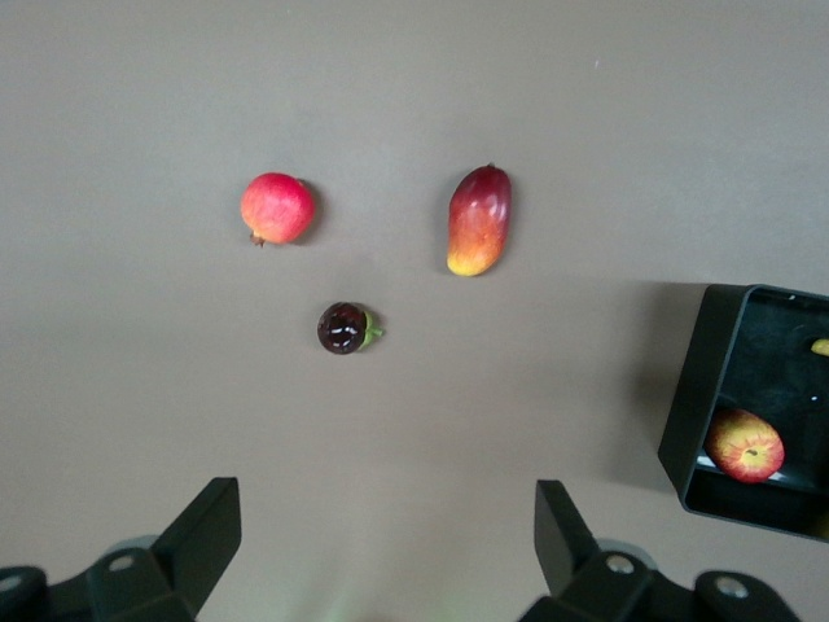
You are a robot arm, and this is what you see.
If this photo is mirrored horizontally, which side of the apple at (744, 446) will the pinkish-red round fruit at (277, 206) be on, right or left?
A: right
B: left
A
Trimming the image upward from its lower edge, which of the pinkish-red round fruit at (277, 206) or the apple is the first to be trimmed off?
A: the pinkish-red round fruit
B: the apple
B
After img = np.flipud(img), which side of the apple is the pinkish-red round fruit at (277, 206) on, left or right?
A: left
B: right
A
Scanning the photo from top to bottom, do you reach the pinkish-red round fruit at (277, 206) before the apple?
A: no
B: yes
B
